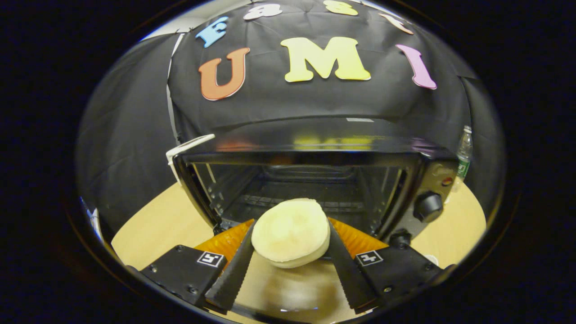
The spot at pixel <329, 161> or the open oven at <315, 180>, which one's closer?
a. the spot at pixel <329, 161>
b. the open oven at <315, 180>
a
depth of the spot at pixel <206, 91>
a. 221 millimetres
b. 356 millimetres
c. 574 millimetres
c
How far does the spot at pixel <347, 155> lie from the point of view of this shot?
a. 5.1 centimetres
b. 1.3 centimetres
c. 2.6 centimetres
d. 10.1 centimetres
d
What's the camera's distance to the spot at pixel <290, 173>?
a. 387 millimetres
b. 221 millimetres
a
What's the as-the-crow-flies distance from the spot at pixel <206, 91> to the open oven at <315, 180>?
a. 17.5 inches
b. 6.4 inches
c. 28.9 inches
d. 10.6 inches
c
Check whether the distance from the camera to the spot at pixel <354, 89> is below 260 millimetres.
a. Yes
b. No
b
